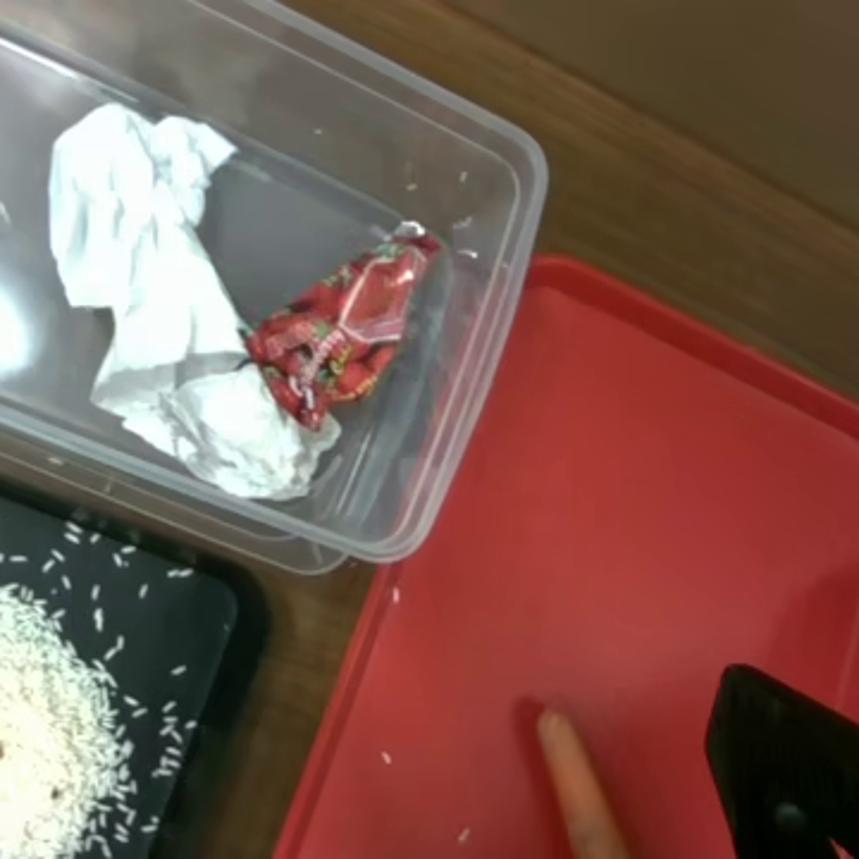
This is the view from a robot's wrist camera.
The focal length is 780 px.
Query: When the wrist drifts left in the image from above the white tissue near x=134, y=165, is it going toward or away from the red wrapper?
Result: Away from.
Query: From the viewpoint of someone standing in front of the camera but facing away from the lens, on which side, right or left, does the white tissue sit relative to the red wrapper?
Result: Left.
Query: Which way should the gripper drift, right or left, to bump into the red tray near x=676, y=538?
Result: Right.
Query: Would tapping the red tray near x=676, y=538 from the left move it closer to the middle of the image?
Result: No.
Query: A scan reads the image's pixels row by row starting from the bottom. Which does it reach first, the red wrapper or the white tissue?
Result: The red wrapper.
